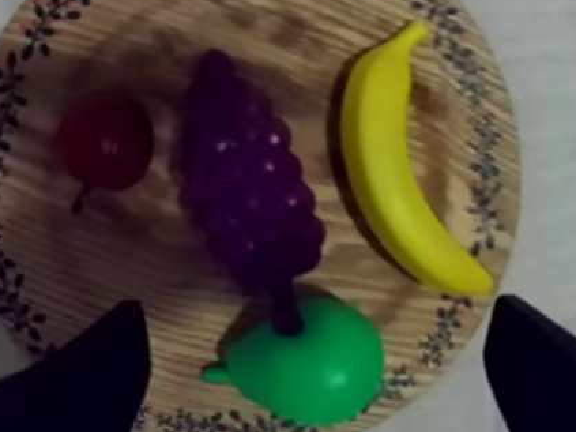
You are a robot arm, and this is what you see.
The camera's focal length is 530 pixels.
(1) the grapes near (244,188) vs the board near (123,263), which is further away
Solution: The board
(2) how long the grapes near (244,188) is (cm)? Round it.
Solution: Approx. 14 cm
(3) From this photo, how wide is the pear near (307,357) (cm)? Round it.
Solution: Approx. 7 cm
(4) Tell me the distance between the grapes near (244,188) and the pear near (307,357). Measure in cm. Round it.
Solution: Approx. 8 cm
